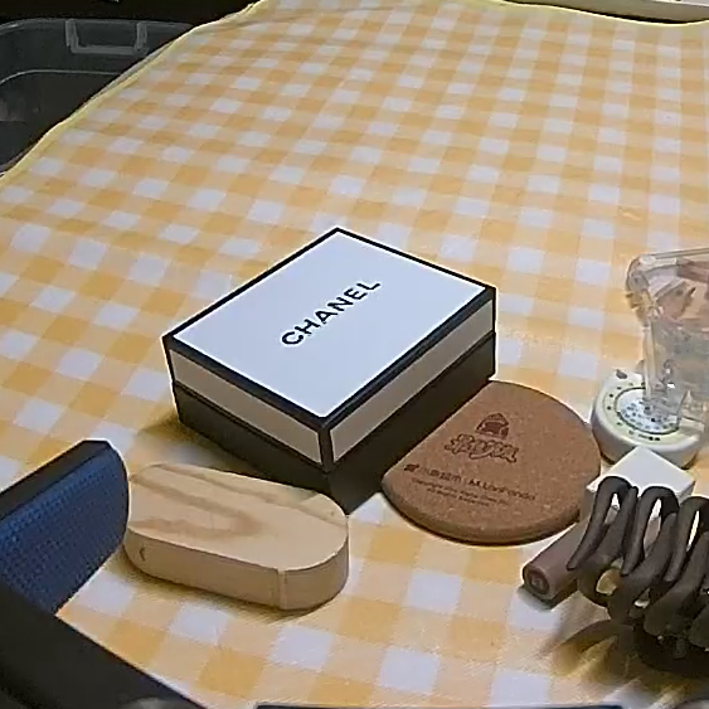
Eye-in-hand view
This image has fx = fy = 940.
How wide should I open the fingers to get around the white-lidded black Chanel box at <324, 367>? Answer in a sentence.
I'd say 124 mm.

Could you work out the distance between the white-lidded black Chanel box at <324, 367> and the wooden oval block at <239, 537>? Answer in a sentence.
I get 78 mm.

What's the range from the camera to the brown spiral clip at <674, 571>? Tell me briefly.
306 mm or so.

